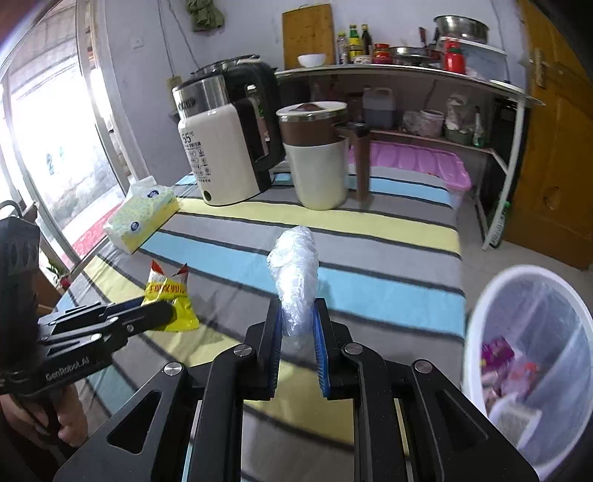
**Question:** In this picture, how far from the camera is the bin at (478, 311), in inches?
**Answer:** 6.0 in

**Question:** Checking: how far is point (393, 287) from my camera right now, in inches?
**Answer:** 7.8 in

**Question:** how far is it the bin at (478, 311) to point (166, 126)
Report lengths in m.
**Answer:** 1.564 m

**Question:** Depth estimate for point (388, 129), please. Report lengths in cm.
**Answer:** 94.5 cm

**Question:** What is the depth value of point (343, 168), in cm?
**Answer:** 27.6 cm

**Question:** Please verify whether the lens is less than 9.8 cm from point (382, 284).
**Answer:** nope

